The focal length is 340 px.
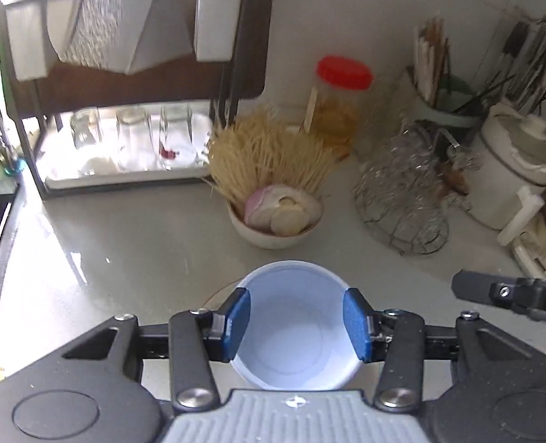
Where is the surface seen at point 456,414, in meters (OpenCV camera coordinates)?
(0.033, 0.036, 0.049)

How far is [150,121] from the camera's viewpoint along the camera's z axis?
469 millimetres

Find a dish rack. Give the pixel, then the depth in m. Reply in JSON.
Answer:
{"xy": [124, 66], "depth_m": 0.347}

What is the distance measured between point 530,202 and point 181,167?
55.1 cm

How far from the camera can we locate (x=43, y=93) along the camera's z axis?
0.39 metres

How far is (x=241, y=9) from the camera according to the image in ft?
1.07

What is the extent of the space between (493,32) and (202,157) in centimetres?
63.1

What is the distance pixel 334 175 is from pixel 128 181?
1.090 feet

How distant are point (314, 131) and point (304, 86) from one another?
88mm

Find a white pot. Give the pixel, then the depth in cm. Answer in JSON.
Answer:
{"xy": [517, 167], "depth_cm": 46.1}

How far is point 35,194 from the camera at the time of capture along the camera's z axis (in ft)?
1.43

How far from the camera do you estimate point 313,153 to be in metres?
0.44

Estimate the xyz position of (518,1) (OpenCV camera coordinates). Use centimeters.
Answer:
(50.0, -46.2, 46.5)

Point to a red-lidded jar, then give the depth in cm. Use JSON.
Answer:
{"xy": [344, 80], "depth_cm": 49.1}

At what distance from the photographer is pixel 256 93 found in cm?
50.1

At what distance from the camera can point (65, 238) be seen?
1.312ft

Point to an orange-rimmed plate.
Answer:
(218, 295)

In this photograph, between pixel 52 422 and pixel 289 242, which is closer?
pixel 52 422

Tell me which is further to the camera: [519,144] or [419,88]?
[419,88]

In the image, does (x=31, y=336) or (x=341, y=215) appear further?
(x=341, y=215)

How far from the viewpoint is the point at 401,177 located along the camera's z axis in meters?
0.44
